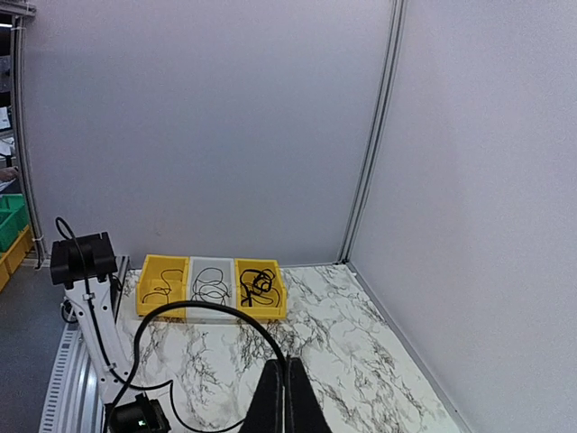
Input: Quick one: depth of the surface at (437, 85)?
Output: around 25.5 inches
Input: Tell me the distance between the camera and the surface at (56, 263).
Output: around 12.6 inches
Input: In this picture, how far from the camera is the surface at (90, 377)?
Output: around 19.5 inches
